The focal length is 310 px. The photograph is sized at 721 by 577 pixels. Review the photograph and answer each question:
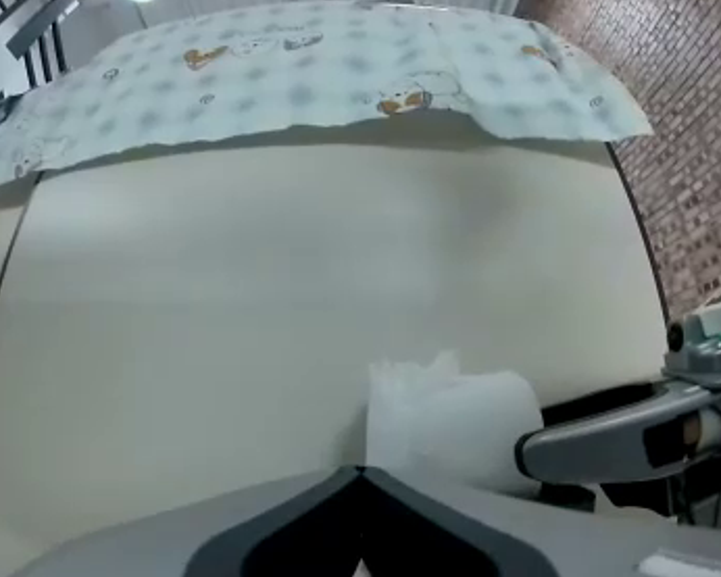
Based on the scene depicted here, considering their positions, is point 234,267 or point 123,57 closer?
point 234,267

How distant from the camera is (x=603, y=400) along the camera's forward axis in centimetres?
17.8

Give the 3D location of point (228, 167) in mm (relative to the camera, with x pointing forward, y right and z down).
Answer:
(352, -158, -147)

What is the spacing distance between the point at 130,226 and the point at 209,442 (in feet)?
0.885

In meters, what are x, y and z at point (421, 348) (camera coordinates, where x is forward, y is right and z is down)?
(0.274, 0.055, 0.054)

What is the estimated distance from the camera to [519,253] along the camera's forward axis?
0.312m

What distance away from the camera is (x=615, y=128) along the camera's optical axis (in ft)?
1.158

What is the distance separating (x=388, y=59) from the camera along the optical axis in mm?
404

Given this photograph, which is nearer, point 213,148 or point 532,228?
point 532,228

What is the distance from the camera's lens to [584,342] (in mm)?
278

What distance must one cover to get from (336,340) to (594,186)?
15.16 inches

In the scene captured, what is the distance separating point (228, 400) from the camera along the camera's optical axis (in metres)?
0.256

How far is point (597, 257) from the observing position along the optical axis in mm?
314

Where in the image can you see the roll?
(442, 419)

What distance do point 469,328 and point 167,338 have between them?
291mm

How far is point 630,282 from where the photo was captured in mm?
305

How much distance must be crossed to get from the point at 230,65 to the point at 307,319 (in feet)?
1.407

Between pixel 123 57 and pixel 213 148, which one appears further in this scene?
pixel 123 57
